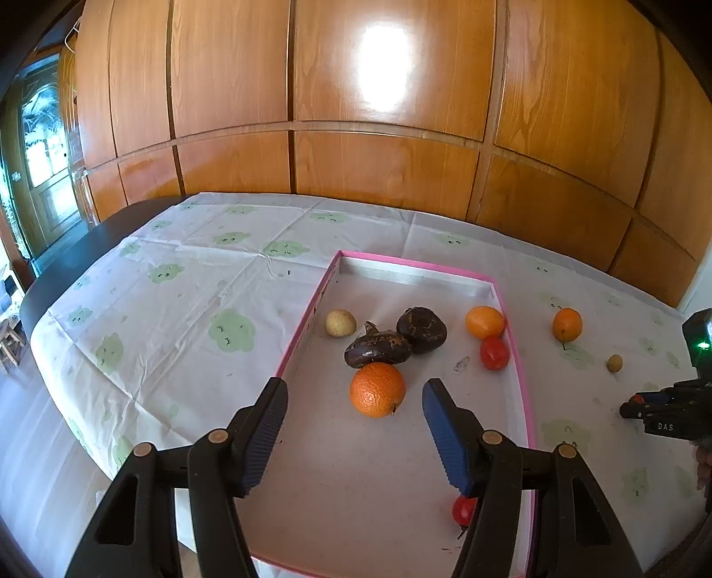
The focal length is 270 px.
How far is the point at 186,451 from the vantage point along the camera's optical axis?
0.07 meters

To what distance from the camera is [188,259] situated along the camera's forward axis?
14.11 inches

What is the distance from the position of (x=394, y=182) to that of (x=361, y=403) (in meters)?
0.46

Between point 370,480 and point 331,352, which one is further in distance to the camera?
point 331,352

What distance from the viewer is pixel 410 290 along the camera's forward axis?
31.2cm

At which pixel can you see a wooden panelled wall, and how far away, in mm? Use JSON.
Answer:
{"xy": [378, 134], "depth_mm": 441}

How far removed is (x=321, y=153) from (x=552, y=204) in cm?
48.3

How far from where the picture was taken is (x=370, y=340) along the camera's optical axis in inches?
7.94

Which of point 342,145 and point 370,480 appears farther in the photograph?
point 342,145

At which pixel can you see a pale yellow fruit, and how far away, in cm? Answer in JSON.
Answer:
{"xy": [341, 323], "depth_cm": 24.0}

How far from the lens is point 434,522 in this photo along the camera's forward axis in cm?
13.5

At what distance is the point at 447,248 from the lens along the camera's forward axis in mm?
399

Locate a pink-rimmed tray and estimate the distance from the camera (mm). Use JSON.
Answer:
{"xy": [522, 400], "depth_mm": 179}

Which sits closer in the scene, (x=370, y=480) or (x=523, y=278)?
(x=370, y=480)

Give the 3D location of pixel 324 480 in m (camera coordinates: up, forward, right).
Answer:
(-0.116, 0.157, -0.020)

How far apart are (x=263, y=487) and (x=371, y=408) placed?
3.73 inches

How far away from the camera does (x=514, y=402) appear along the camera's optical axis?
193mm

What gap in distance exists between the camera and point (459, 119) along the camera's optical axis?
0.38m

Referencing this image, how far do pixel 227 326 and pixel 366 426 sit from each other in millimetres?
173

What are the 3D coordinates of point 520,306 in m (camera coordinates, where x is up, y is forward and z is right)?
(0.003, 0.312, 0.218)
